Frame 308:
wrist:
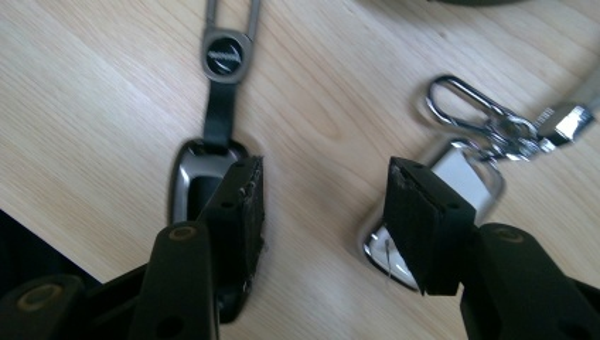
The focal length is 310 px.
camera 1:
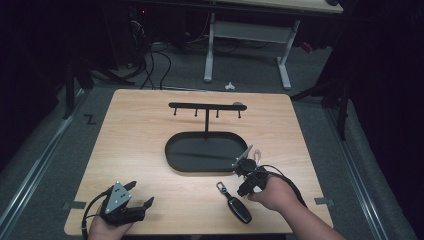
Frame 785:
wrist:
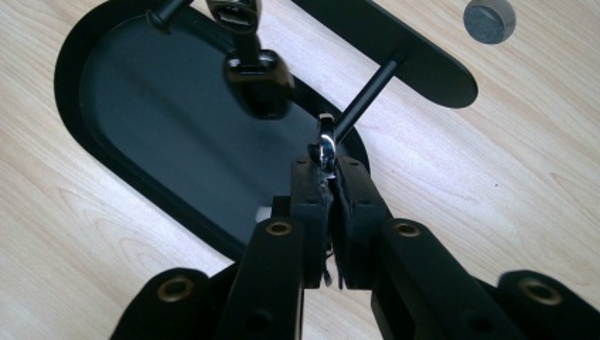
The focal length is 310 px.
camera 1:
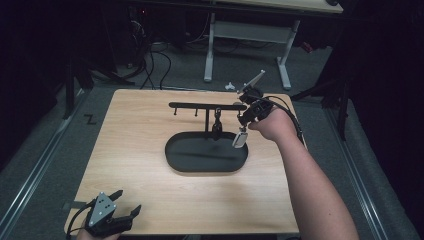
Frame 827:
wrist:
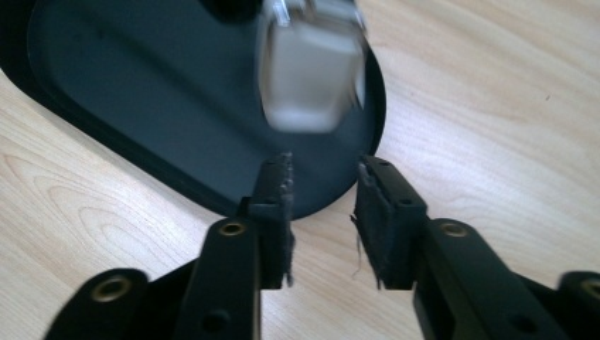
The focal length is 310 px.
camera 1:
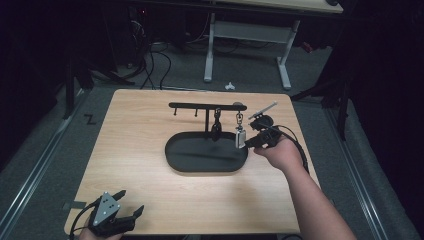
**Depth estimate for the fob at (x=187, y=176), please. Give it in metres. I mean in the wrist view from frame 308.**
0.131

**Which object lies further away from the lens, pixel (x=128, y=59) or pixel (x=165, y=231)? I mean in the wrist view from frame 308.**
pixel (x=128, y=59)

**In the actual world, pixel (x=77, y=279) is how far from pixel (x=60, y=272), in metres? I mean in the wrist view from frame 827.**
0.014

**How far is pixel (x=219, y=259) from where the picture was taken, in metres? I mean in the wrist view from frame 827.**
0.062

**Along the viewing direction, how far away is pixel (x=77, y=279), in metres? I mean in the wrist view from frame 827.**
0.217

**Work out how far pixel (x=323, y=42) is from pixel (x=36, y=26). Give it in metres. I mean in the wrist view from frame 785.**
0.278

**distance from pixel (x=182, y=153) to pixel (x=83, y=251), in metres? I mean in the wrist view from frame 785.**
0.126

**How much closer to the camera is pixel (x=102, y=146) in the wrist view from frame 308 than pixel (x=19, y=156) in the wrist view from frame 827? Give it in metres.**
0.090

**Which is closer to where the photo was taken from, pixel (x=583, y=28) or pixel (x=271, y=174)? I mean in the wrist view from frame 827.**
pixel (x=271, y=174)

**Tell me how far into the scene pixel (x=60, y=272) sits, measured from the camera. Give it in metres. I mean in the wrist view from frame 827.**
0.218

